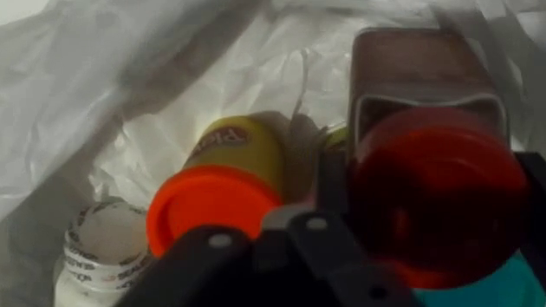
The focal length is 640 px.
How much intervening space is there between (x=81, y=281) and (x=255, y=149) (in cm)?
9.3

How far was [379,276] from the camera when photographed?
0.332 ft

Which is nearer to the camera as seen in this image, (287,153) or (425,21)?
(425,21)

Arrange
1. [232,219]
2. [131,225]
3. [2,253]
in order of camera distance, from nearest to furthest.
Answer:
[232,219] < [2,253] < [131,225]

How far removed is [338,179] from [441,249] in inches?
1.22

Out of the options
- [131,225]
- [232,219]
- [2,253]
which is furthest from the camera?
[131,225]

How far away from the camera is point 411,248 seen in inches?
6.01

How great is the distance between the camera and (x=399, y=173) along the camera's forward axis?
146 mm

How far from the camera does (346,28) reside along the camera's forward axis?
23.0cm

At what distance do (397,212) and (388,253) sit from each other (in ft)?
0.035

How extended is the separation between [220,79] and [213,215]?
63 mm

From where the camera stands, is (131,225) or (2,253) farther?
(131,225)

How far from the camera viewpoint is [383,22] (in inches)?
8.84

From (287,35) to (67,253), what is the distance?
0.400 ft

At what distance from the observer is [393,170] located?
0.146 metres

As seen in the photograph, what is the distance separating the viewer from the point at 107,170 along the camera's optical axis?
0.909ft

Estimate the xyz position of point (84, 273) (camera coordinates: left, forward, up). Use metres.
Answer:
(0.073, 0.257, -0.046)

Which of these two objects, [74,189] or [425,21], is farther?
[74,189]

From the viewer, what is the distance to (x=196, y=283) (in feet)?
0.355

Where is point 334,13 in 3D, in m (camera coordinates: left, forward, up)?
(-0.022, 0.228, 0.051)

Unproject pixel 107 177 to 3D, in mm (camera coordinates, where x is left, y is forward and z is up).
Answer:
(71, 279, -10)

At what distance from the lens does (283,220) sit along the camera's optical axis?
144mm
